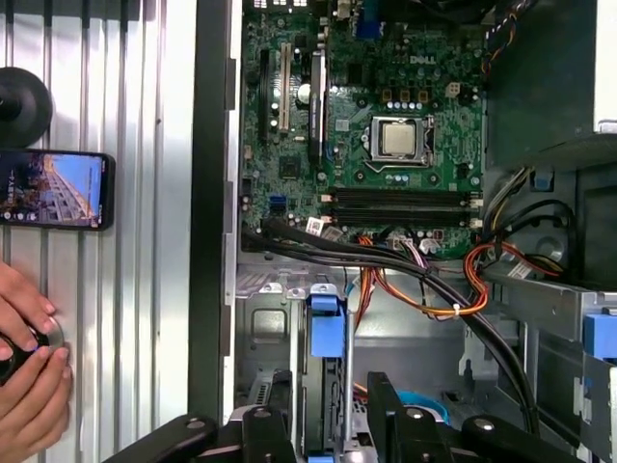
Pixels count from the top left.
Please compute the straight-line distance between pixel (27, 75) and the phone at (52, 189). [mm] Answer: 123 mm
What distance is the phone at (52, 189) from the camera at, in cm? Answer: 38.8 cm
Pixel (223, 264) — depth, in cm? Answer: 23.3 cm
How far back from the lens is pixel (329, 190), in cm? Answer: 38.6 cm
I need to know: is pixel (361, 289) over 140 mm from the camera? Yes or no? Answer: yes
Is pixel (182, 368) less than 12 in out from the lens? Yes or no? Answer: no
